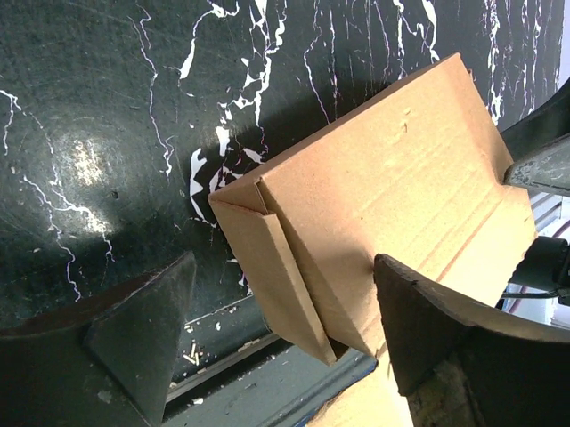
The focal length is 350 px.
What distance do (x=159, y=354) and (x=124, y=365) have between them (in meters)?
0.024

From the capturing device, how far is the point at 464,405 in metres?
0.072

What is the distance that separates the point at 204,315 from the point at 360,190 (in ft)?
0.332

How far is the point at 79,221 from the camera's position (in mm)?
138

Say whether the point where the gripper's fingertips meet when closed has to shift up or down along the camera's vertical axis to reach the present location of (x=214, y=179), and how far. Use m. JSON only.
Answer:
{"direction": "up", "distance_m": 0.038}

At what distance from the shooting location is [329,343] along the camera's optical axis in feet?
0.521

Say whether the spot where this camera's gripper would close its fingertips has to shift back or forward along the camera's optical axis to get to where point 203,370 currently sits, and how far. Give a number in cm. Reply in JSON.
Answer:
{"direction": "forward", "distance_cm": 3.8}

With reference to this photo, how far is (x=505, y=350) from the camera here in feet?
0.192

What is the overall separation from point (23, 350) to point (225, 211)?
0.358ft

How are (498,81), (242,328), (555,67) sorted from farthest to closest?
(555,67)
(498,81)
(242,328)

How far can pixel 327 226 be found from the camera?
139 millimetres

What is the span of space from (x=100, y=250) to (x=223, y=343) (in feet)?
0.288

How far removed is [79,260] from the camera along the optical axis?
139mm

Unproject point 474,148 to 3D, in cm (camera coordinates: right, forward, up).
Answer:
(11.4, 20.9, 4.2)

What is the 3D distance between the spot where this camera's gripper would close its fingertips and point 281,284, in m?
0.010

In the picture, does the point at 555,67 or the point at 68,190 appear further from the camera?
the point at 555,67

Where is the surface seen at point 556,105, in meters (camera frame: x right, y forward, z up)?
(0.197, 0.251, 0.081)

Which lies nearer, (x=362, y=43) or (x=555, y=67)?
(x=362, y=43)

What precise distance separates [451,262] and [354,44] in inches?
5.96

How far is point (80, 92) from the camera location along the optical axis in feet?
0.435

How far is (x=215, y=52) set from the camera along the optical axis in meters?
0.166

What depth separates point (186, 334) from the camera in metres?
0.175

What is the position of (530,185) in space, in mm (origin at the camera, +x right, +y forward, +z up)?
(147, 208, 19)

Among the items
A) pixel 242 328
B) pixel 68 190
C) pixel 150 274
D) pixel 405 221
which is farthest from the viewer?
pixel 242 328

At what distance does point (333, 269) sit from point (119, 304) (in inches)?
3.12

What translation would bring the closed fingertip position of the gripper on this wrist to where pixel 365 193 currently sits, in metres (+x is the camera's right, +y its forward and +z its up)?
(0.037, 0.004, 0.030)

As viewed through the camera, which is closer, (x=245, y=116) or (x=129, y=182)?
(x=129, y=182)
